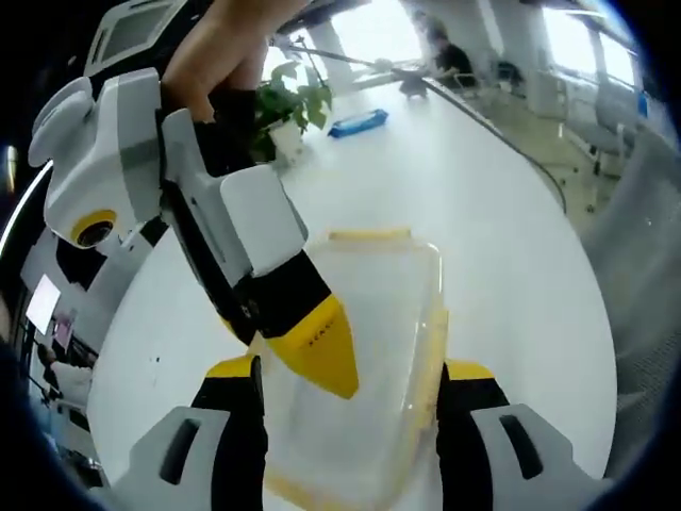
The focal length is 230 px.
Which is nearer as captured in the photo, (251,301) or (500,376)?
(251,301)

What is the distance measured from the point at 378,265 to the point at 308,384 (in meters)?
0.14

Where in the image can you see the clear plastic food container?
[367, 351]

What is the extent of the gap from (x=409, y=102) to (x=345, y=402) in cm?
89.7

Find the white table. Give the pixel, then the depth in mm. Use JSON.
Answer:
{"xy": [511, 213], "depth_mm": 212}

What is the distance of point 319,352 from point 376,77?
3488 mm

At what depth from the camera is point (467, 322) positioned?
0.16 m

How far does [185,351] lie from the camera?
24.4 cm

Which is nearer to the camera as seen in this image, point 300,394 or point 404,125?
point 300,394

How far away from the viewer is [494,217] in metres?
0.22

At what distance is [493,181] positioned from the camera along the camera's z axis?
0.26 metres

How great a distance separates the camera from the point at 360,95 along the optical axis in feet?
3.68

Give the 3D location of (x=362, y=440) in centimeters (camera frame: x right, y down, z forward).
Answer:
(1.1, 13.8, 12.7)

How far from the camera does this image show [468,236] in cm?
21.6

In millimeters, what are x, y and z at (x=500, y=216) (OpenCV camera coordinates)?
(178, -46, 216)

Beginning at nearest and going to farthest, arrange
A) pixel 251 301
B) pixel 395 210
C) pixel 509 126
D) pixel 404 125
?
pixel 251 301, pixel 395 210, pixel 404 125, pixel 509 126

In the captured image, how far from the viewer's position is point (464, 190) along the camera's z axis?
266mm

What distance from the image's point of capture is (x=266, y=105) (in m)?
0.42

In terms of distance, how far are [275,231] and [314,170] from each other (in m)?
0.45
